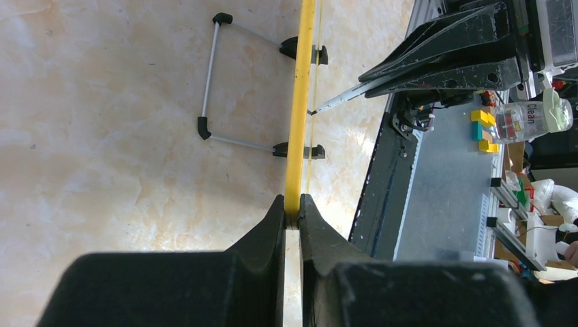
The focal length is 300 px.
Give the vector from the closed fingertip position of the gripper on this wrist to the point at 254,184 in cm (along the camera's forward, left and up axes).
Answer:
(22.2, 4.9, -0.7)

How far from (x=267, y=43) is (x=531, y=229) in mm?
1064

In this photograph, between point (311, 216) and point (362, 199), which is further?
point (362, 199)

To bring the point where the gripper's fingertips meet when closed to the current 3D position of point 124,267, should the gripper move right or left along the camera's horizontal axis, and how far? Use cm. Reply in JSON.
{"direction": "left", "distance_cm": 2.0}

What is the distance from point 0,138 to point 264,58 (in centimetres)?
28.1

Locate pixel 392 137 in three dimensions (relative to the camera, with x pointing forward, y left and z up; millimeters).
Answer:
(567, -189, 49)

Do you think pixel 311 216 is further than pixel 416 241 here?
No

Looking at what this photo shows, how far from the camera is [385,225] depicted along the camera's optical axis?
0.527 metres

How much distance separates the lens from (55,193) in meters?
0.249

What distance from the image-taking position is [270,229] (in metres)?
0.101

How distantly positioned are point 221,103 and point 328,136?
0.595ft

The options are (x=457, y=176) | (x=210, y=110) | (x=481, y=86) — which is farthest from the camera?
(x=457, y=176)

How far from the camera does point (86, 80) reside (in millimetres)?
269

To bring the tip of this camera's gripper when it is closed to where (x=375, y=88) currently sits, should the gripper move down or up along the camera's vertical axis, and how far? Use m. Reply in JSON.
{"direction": "up", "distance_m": 0.091}

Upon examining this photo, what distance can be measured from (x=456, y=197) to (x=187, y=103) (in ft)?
2.178

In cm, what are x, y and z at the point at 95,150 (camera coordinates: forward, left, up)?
(26.9, 18.3, 1.2)

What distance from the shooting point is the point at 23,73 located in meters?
0.242

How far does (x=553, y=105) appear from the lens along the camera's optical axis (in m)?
0.767

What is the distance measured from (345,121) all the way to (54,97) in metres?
0.380

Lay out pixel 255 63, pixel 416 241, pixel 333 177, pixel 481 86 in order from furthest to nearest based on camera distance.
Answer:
pixel 416 241
pixel 333 177
pixel 255 63
pixel 481 86

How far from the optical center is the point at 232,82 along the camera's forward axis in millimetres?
364

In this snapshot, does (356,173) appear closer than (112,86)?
No

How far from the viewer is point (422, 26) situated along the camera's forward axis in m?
0.267

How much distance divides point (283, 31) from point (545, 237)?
3.471ft

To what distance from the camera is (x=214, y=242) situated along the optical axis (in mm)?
332

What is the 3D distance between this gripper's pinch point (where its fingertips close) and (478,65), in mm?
169

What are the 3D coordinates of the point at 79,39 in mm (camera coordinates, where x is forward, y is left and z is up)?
(268, 198, 114)
